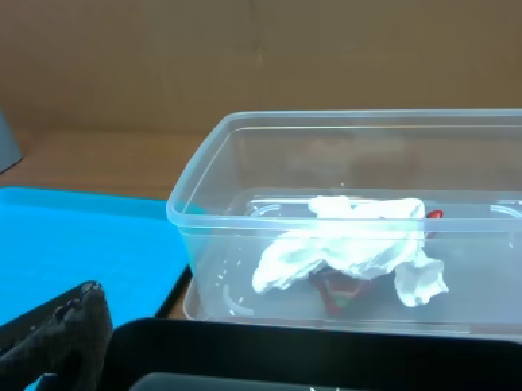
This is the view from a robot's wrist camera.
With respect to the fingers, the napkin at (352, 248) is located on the right.
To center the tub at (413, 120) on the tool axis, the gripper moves 3.6 inches to the right and 3.3 inches down.
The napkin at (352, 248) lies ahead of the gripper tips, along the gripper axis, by 6.2 inches.
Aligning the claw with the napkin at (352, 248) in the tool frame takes 0.9 inches to the right and 4.1 inches down.
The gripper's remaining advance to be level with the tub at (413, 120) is 12.9 inches.
